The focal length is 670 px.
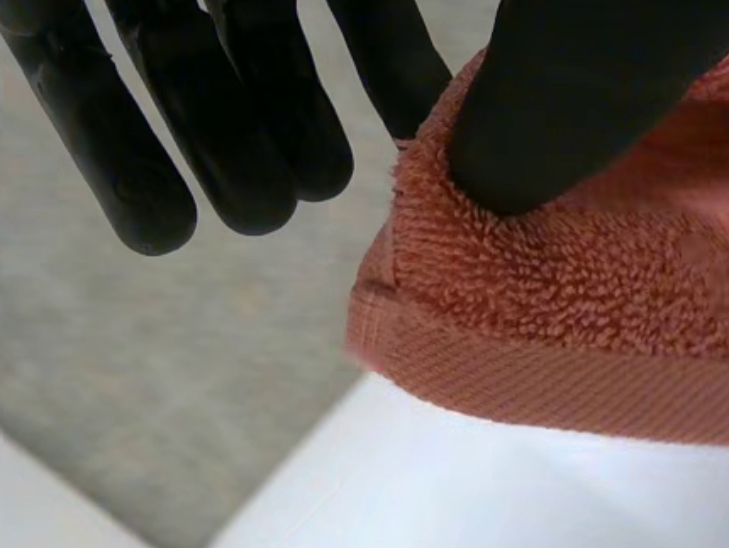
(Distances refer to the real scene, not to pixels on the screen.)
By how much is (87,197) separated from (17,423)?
0.769 feet

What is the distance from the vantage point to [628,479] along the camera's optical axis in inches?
13.90

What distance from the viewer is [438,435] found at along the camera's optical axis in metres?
0.519

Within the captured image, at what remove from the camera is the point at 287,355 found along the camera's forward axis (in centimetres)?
69.8

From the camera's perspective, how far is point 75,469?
666 millimetres

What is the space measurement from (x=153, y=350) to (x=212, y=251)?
0.116 m

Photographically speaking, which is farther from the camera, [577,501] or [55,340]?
[55,340]

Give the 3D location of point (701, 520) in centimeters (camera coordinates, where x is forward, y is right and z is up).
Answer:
(30.8, 14.9, -10.9)

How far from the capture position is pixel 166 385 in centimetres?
67.4

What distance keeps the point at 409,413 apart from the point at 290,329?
0.173 meters

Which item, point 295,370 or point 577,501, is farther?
point 295,370

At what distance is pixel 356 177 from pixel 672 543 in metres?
0.461

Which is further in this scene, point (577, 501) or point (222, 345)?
point (222, 345)

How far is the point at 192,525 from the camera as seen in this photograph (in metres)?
0.701

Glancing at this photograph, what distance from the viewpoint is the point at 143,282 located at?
653 millimetres

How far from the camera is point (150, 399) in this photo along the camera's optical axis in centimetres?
67.2

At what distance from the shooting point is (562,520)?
1.201ft

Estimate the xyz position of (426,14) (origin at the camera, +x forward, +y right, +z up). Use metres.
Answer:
(0.678, 0.064, 0.268)

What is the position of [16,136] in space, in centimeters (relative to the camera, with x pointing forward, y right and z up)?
(60.4, -32.9, 13.0)

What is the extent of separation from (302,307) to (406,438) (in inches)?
7.80

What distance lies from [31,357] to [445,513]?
0.432 metres
